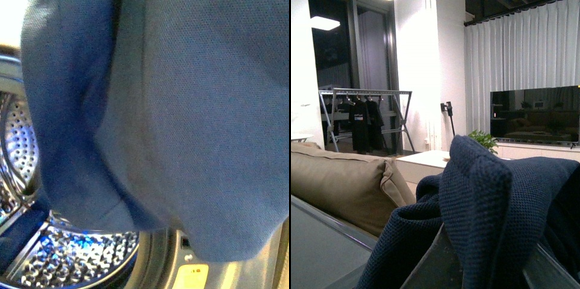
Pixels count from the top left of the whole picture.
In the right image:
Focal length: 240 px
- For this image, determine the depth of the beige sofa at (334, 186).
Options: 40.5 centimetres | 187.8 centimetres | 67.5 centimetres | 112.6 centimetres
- 67.5 centimetres
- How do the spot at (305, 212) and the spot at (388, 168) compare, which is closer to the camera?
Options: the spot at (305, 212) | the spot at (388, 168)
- the spot at (305, 212)
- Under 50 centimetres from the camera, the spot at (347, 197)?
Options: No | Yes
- No
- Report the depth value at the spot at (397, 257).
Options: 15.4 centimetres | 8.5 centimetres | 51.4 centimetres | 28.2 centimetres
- 8.5 centimetres
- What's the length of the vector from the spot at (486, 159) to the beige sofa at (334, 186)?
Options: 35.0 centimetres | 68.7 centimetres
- 68.7 centimetres
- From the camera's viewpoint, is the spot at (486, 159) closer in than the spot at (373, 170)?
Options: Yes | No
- Yes
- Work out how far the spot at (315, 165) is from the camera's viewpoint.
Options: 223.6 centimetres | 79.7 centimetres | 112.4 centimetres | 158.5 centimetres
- 79.7 centimetres
